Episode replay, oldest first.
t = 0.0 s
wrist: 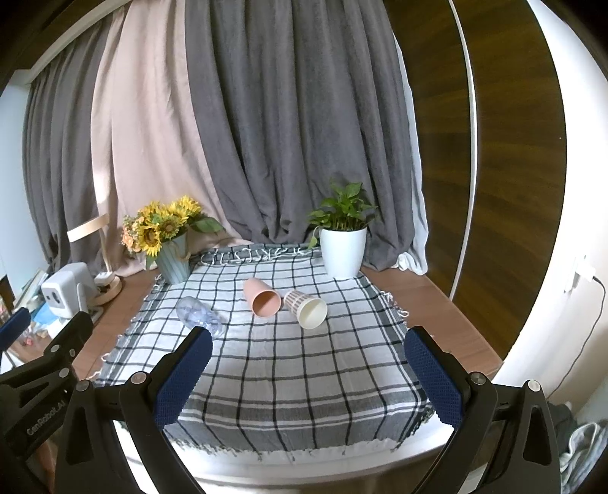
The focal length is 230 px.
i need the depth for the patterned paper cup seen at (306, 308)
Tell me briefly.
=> The patterned paper cup seen at (306, 308) sits about 499 mm away.
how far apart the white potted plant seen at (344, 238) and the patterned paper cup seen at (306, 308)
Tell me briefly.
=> Just about 236 mm.
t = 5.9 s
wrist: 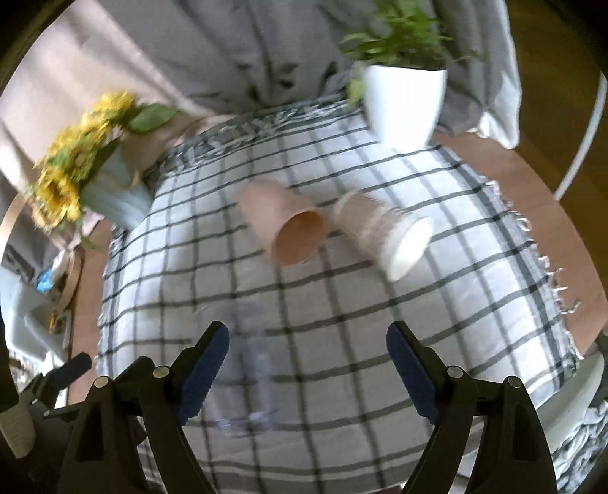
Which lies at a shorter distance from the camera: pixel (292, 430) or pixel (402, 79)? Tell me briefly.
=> The nearer one is pixel (292, 430).
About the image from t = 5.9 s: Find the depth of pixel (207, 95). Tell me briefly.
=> 379 mm.
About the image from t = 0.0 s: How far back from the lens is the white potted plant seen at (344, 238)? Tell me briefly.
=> It's roughly 634 mm from the lens.
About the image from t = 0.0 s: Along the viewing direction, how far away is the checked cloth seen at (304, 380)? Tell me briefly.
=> Estimated at 384 mm.
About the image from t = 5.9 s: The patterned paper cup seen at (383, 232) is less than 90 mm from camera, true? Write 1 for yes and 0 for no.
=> 0
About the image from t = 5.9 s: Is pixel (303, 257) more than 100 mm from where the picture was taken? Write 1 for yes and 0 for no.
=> 1
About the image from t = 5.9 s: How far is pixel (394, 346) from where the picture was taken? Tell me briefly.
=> It's roughly 102 mm from the lens.
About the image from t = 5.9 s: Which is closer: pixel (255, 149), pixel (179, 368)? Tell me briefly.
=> The closer one is pixel (179, 368).
